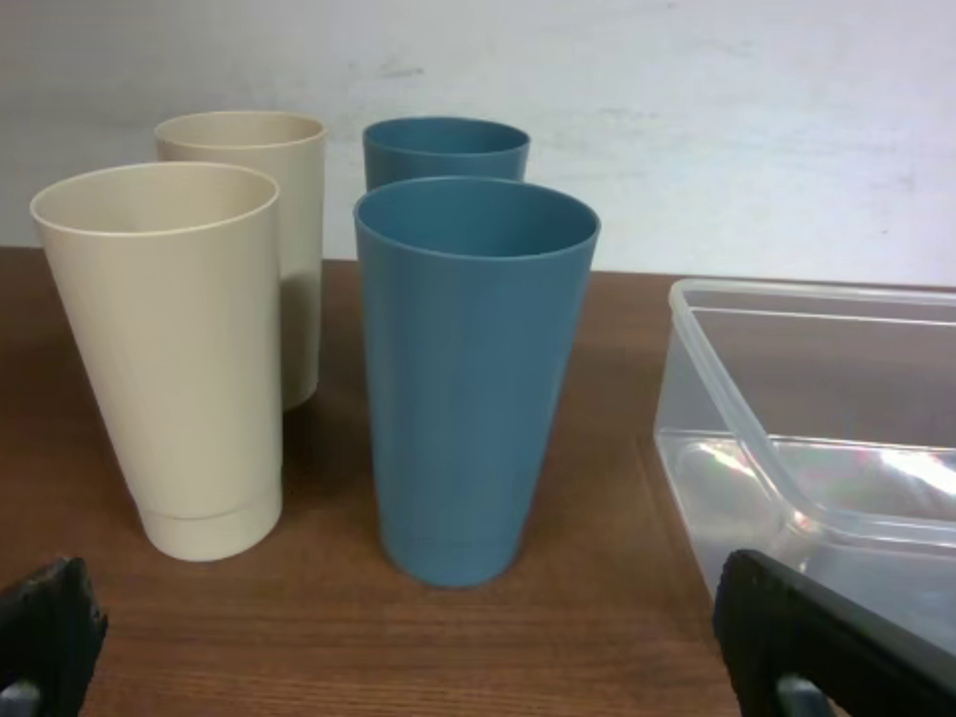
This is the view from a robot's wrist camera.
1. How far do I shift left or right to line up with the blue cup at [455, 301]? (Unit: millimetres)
14 mm to the right.
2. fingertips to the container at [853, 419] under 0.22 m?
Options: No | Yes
No
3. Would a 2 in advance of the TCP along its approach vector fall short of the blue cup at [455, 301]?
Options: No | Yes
Yes
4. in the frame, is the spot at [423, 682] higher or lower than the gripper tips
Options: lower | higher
lower
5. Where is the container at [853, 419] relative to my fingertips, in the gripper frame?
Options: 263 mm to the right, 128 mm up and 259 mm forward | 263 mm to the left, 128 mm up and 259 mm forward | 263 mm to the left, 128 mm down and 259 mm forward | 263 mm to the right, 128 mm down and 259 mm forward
263 mm to the right, 128 mm down and 259 mm forward
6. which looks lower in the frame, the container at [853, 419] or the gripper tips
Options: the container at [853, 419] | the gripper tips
the gripper tips
